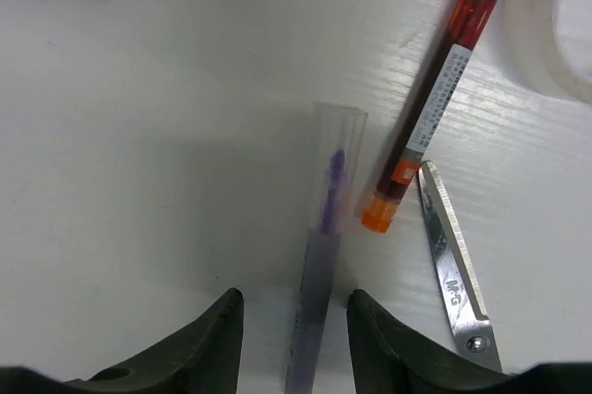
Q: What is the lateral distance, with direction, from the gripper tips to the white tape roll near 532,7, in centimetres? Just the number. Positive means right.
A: 5.9
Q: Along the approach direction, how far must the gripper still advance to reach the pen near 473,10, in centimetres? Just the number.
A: 3.3
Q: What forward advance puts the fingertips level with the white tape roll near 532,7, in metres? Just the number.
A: 0.024
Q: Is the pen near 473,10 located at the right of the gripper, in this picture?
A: yes
